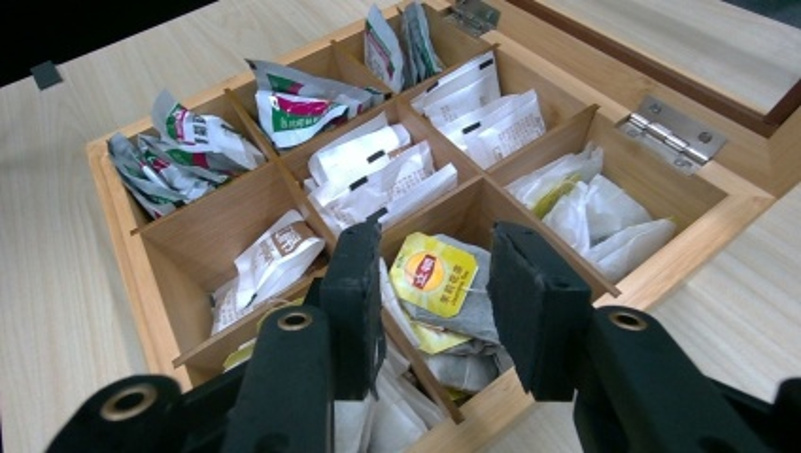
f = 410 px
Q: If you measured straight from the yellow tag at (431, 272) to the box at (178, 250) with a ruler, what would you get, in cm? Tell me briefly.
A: Straight line: 12.3 cm.
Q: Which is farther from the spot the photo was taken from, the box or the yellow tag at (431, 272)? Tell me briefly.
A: The box, I'd say.
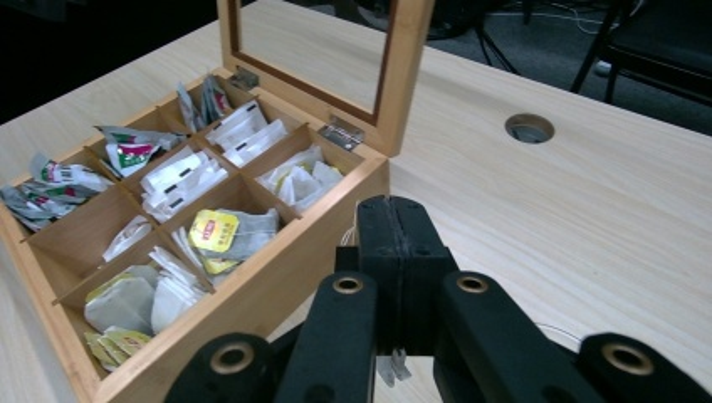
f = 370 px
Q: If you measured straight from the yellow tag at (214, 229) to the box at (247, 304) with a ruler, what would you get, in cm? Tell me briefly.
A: Straight line: 6.3 cm.
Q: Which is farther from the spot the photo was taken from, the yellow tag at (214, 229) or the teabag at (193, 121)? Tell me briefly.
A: The teabag, I'd say.
